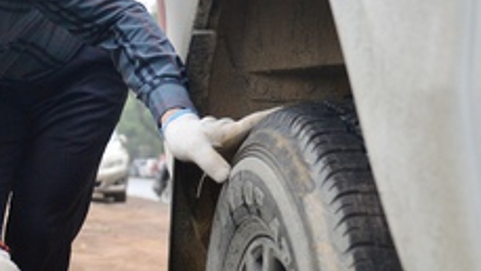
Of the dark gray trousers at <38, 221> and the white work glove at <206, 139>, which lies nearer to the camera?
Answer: The white work glove.
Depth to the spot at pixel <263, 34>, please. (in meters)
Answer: 3.053 m.
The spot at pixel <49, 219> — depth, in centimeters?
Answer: 371.1 cm.
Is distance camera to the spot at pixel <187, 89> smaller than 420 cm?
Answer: Yes.
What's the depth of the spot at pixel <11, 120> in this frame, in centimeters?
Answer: 372.7 cm.
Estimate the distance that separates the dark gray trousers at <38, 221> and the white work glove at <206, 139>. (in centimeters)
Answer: 80.0 cm.
